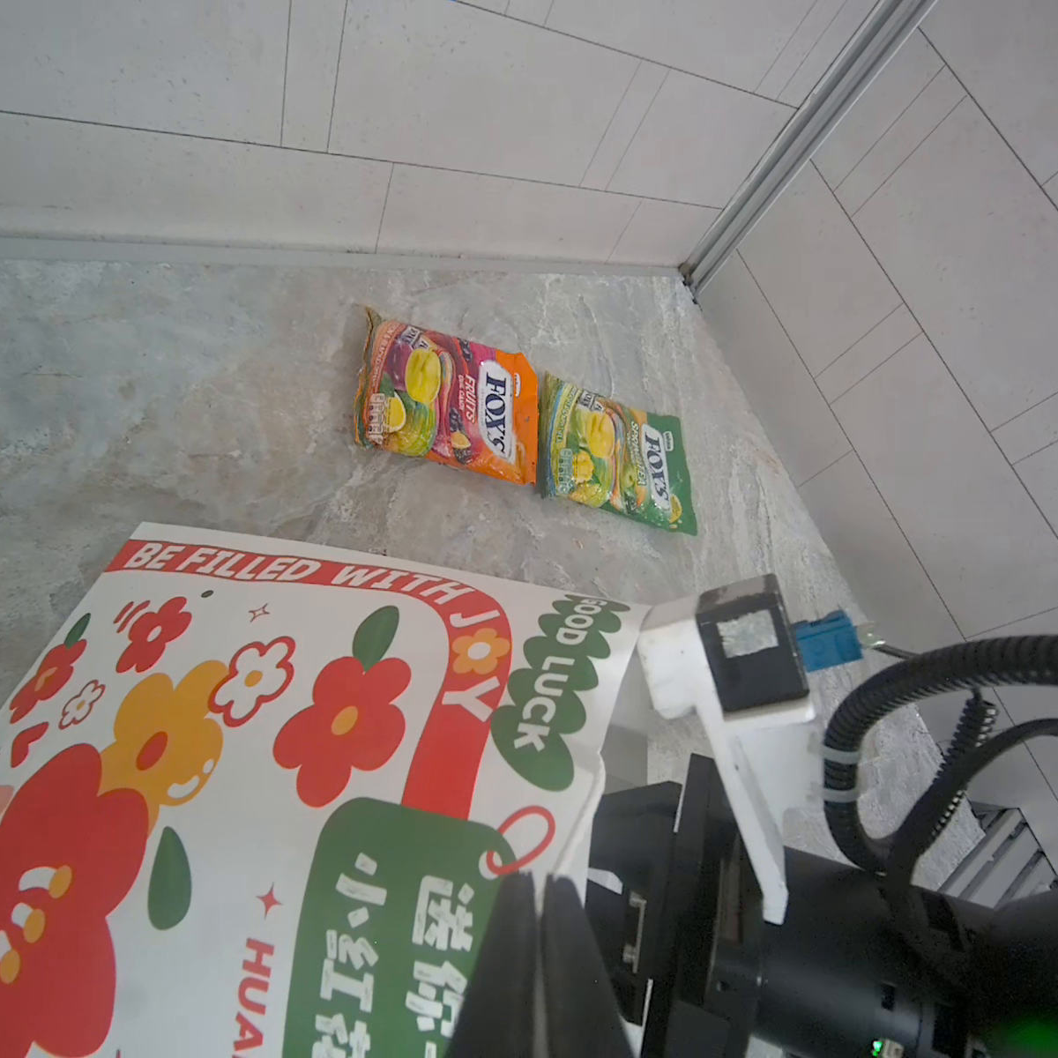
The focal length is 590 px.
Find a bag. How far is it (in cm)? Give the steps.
Pixel: (447, 394)
Edges: (360, 375), (536, 418)
Apparent span = √((536 - 360)² + (418 - 375)²) = 181 px
Physical span ≈ 16.3 cm
Depth = focal length · physical span / apparent span = 590 · 16.3 / 181 = 53.1 cm
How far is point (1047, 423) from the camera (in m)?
0.57
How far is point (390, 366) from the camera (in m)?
0.48
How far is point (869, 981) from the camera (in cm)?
18.0
